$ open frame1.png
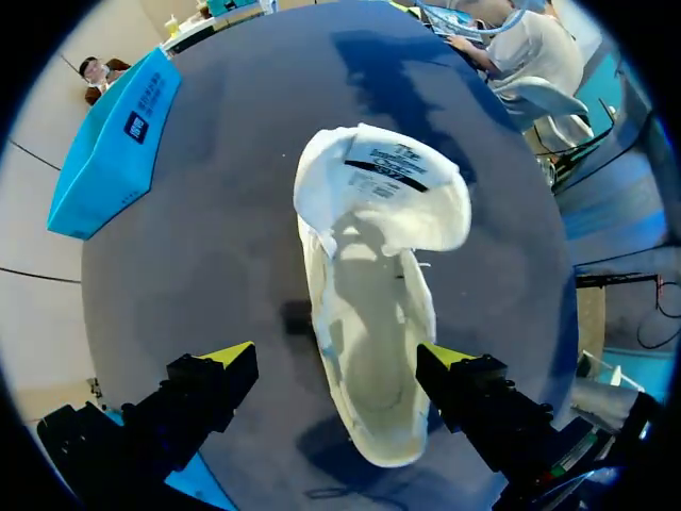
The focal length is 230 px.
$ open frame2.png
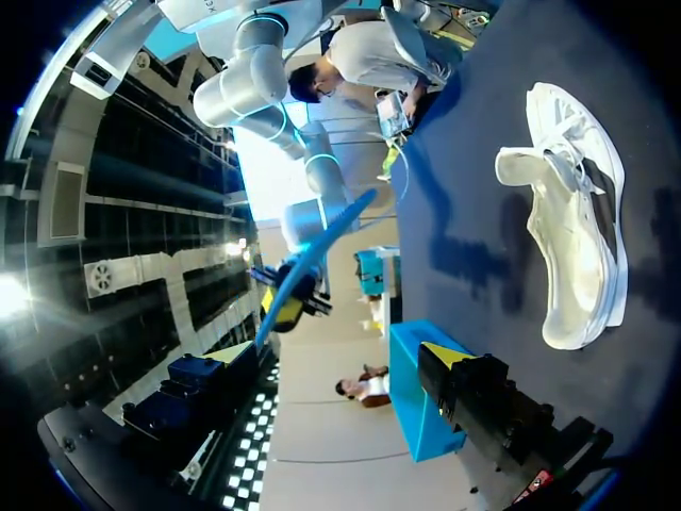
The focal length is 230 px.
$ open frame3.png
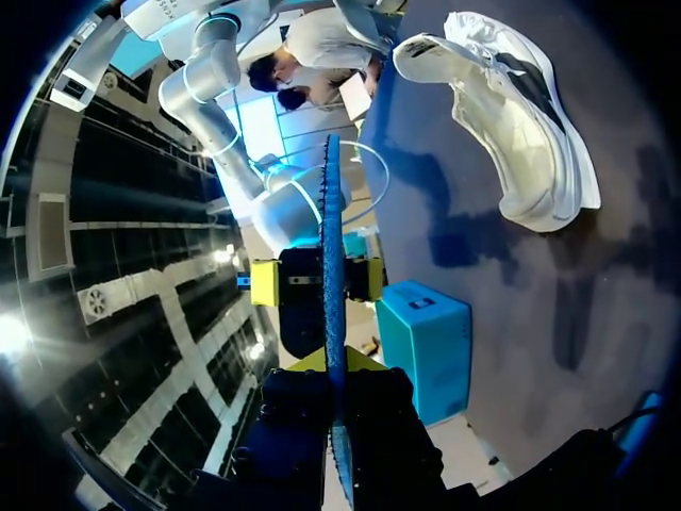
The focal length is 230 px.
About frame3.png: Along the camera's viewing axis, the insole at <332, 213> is 8.8 cm out.
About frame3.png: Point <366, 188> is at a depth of 227.8 cm.
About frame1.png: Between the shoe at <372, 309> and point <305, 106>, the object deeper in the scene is point <305, 106>.
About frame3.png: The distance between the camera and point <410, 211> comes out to 61.8 cm.
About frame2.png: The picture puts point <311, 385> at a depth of 230.7 cm.
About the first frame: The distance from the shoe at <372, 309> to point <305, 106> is 28.4 cm.
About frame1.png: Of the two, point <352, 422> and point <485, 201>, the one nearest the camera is point <352, 422>.
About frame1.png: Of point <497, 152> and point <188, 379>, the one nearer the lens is point <188, 379>.
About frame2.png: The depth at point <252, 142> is 161.4 cm.
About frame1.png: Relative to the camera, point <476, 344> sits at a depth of 20.9 cm.
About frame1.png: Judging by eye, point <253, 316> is 22.9 cm from the camera.
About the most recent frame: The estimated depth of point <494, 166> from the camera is 24.9 cm.
